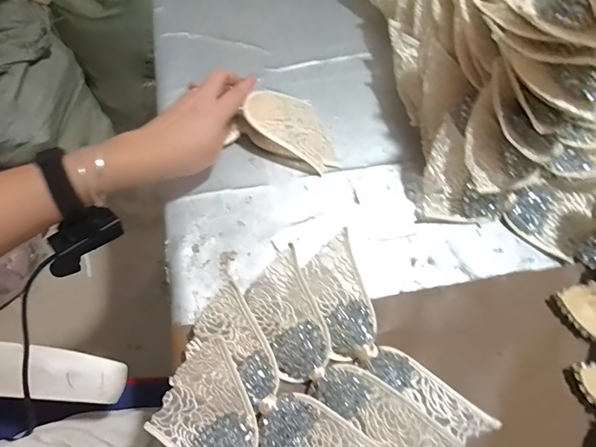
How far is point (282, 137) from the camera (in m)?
0.425
